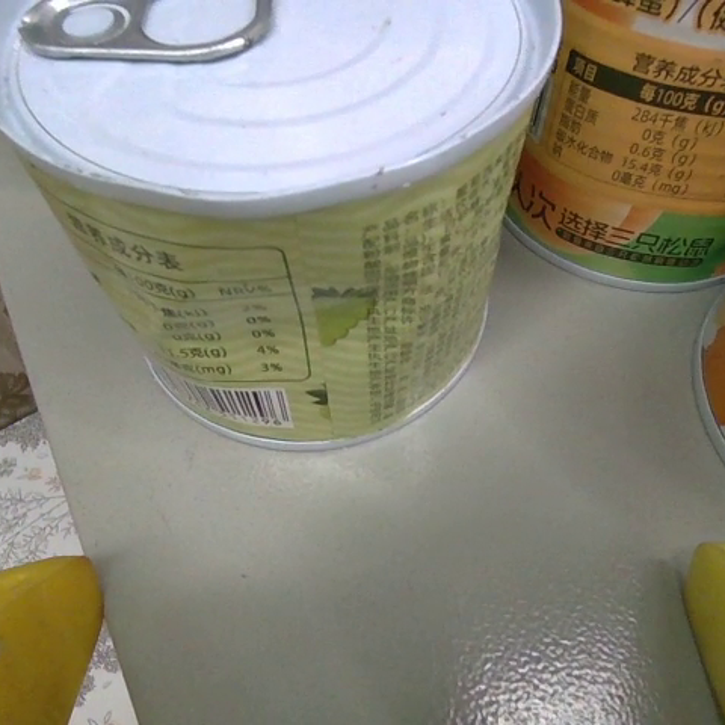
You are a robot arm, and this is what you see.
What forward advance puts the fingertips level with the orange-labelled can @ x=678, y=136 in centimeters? 3.4
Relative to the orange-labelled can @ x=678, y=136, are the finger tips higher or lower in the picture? lower
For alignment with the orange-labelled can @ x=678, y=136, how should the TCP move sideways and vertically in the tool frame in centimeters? right 4.7, then up 6.3
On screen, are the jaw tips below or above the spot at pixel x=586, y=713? above
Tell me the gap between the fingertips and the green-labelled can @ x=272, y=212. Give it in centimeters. 6.2
